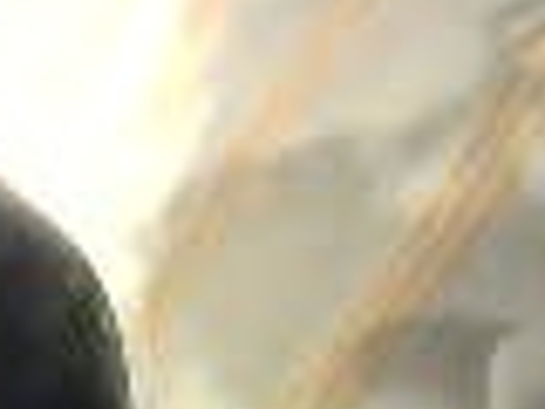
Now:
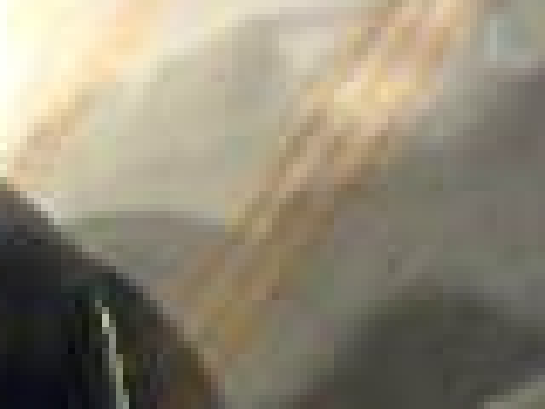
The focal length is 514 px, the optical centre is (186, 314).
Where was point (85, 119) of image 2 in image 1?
[284, 160]
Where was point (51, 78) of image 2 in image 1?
[241, 120]
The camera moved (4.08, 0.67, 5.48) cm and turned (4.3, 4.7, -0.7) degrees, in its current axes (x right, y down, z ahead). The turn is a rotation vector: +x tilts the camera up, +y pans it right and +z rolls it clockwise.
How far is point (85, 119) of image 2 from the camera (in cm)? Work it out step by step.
Same point in image 1: (284, 160)
Lens distortion: too large to triangulate
Estimated depth ≈ 10.8 cm
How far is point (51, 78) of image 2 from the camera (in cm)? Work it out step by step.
Same point in image 1: (241, 120)
Lens distortion: too large to triangulate
Estimated depth ≈ 12.5 cm
